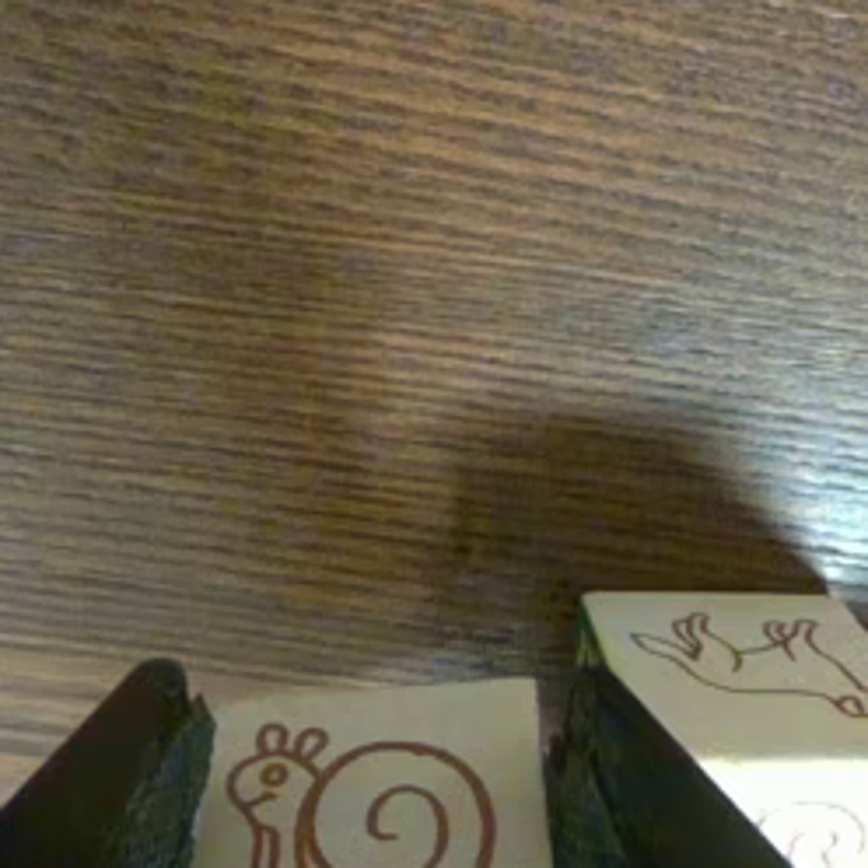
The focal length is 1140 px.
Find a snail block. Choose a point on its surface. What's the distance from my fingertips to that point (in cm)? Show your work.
Where the fingertips would meet: at (365, 722), depth: about 9.5 cm
Snail block: at (372, 813), depth: about 8.6 cm
Forward = object depth - fingertip depth = 8.6 - 9.5 = -0.9 cm
Right of the fingertips: about 0.1 cm
Down from the fingertips: about 0.4 cm
Distance = sqrt(forward^2 + right^2 + down^2) = sqrt((-0.9)^2 + 0.1^2 + 0.4^2) = 1.0 cm
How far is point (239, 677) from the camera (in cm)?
13.4
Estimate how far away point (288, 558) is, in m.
0.129
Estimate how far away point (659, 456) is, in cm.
12.7
